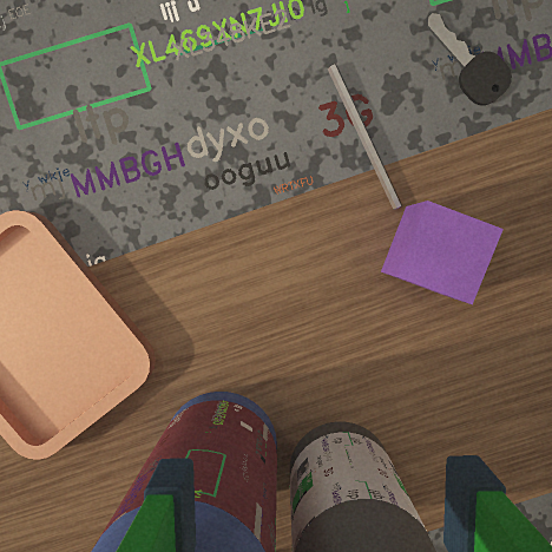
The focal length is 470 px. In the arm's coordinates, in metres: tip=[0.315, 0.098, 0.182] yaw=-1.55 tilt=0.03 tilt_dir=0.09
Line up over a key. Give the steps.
Key: at (473, 66)
Going straight down, the gripper lands at: (299, 365)
Gap right in the image: about 0.091 m
Gap up in the image: about 0.158 m
Image right, in the arm's axes = (cos(yaw), sin(yaw)) = (cos(-1.55), sin(-1.55)) = (0.021, -1.000)
Image up, in the arm's axes = (-sin(yaw), cos(yaw)) = (1.000, 0.021)
Move = gap right * image right + gap up * image up = 0.091 * (0.021, -1.000) + 0.158 * (1.000, 0.021) = (0.160, -0.088) m
Target = tip + move = (0.315, 0.098) + (0.160, -0.088) = (0.475, 0.010) m
Length of the move = sqrt(0.160^2 + (-0.088)^2) = 0.183 m
Already lined up (within 0.02 m)? 0.183 >= 0.02, so no
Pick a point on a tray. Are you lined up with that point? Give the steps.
Tray: at (28, 333)
Going straight down, the gripper lands at: (299, 365)
Gap right in the image: about -0.147 m
Gap up in the image: about 0.020 m
Image right, in the arm's axes = (cos(yaw), sin(yaw)) = (cos(-1.55), sin(-1.55)) = (0.021, -1.000)
Image up, in the arm's axes = (-sin(yaw), cos(yaw)) = (1.000, 0.021)
Move = gap right * image right + gap up * image up = -0.147 * (0.021, -1.000) + 0.020 * (1.000, 0.021) = (0.017, 0.147) m
Target = tip + move = (0.315, 0.098) + (0.017, 0.147) = (0.332, 0.245) m
Length of the move = sqrt(0.017^2 + 0.147^2) = 0.148 m
Lined up (within 0.02 m)? 0.148 >= 0.02, so no
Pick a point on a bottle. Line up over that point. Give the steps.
Bottle: at (222, 483)
Going straight down, the gripper lands at: (299, 365)
Gap right in the image: about -0.030 m
Gap up in the image: about -0.017 m
Image right, in the arm's axes = (cos(yaw), sin(yaw)) = (cos(-1.55), sin(-1.55)) = (0.021, -1.000)
Image up, in the arm's axes = (-sin(yaw), cos(yaw)) = (1.000, 0.021)
Move = gap right * image right + gap up * image up = -0.030 * (0.021, -1.000) + (-0.017) * (1.000, 0.021) = (-0.018, 0.030) m
Target = tip + move = (0.315, 0.098) + (-0.018, 0.030) = (0.297, 0.128) m
Length of the move = sqrt((-0.018)^2 + 0.030^2) = 0.035 m
Already lined up (within 0.02 m)? 0.035 >= 0.02, so no
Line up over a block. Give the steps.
Block: at (441, 250)
Going straight down, the gripper lands at: (299, 365)
Gap right in the image: about 0.065 m
Gap up in the image: about 0.064 m
Image right, in the arm's axes = (cos(yaw), sin(yaw)) = (cos(-1.55), sin(-1.55)) = (0.021, -1.000)
Image up, in the arm's axes = (-sin(yaw), cos(yaw)) = (1.000, 0.021)
Move = gap right * image right + gap up * image up = 0.065 * (0.021, -1.000) + 0.064 * (1.000, 0.021) = (0.065, -0.064) m
Target = tip + move = (0.315, 0.098) + (0.065, -0.064) = (0.380, 0.034) m
Length of the move = sqrt(0.065^2 + (-0.064)^2) = 0.091 m
Already lined up (within 0.02 m)? 0.091 >= 0.02, so no
